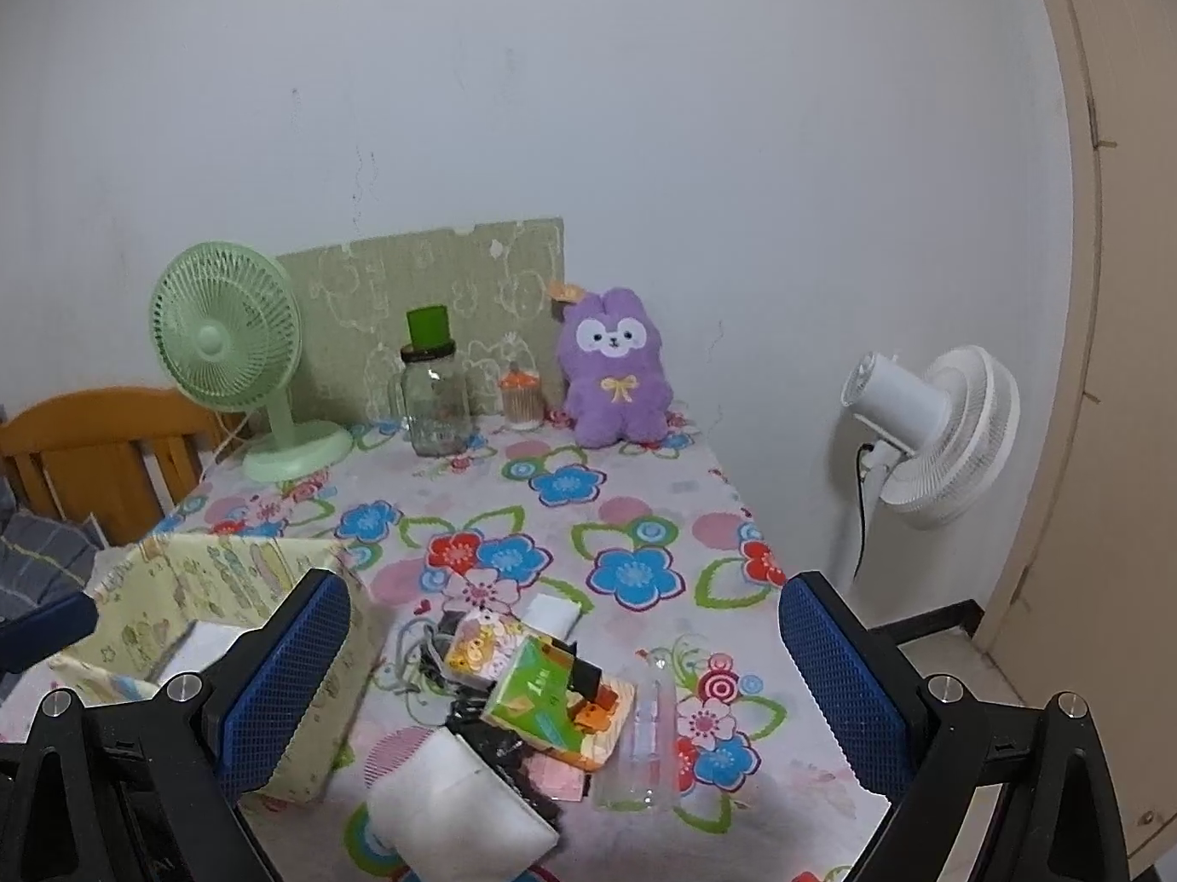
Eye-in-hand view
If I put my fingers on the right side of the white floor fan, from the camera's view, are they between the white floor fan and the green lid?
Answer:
no
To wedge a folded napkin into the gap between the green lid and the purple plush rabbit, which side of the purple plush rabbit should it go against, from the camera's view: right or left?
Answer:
left
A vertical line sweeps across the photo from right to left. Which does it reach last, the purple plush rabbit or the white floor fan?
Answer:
the purple plush rabbit
